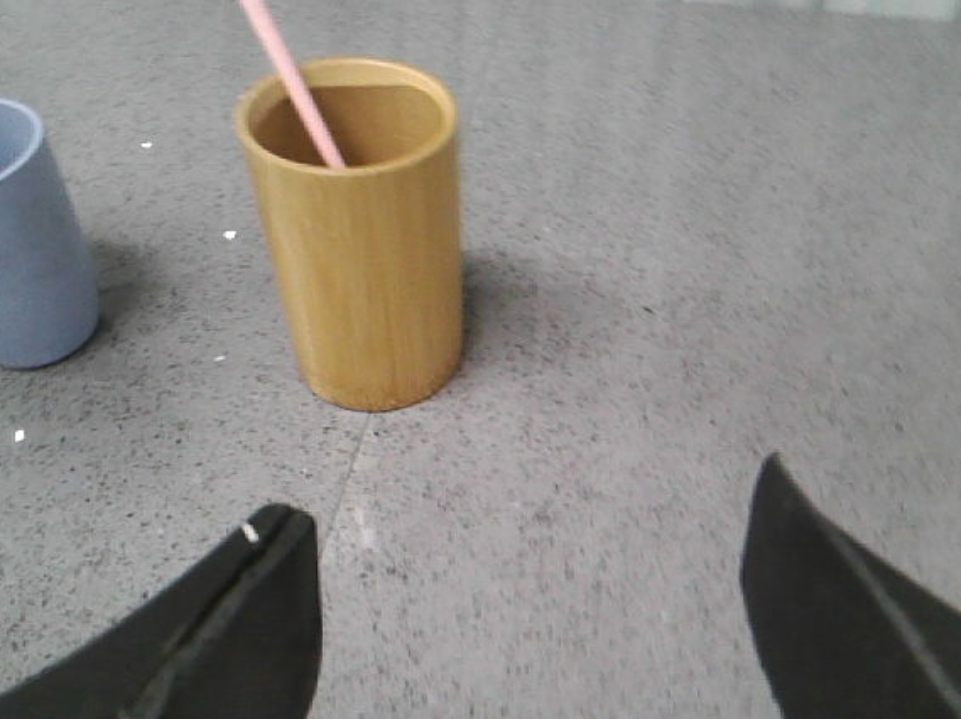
how far from the blue cup are the gripper tips right now
1. 16.5 cm
2. 123.7 cm
3. 63.2 cm
4. 32.3 cm
Answer: 4
